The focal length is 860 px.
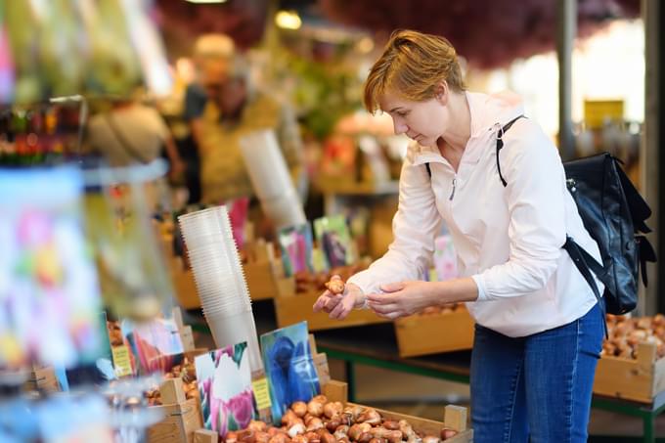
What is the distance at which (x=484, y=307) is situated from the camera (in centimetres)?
197

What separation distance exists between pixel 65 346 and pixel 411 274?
2.85 feet

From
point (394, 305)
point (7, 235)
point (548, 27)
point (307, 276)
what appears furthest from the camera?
point (548, 27)

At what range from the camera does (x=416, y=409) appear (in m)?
4.18

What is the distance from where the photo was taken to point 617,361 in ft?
8.49

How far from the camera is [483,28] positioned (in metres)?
5.20

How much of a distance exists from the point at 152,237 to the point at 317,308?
5.67ft

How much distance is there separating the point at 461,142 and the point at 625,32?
9.17 feet

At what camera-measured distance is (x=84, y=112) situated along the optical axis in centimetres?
336

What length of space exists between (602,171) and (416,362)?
1.11 meters

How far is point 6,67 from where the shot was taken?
183 centimetres

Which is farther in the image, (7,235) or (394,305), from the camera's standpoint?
(394,305)

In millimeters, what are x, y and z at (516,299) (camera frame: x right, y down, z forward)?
(409, 174, 1919)

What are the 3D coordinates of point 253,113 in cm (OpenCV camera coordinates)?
(-43, -59, 475)

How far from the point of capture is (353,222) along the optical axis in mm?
7195

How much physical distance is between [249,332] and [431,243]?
50cm

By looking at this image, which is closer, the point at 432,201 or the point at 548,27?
the point at 432,201

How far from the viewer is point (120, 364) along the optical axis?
2.23 metres

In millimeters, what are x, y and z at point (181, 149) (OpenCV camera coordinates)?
(-991, -475, 5668)

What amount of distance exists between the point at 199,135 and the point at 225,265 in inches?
128

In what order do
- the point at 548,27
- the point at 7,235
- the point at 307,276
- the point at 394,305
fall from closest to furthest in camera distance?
1. the point at 7,235
2. the point at 394,305
3. the point at 307,276
4. the point at 548,27

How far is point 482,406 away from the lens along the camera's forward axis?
6.75 feet

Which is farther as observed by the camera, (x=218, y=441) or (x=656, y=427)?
(x=656, y=427)
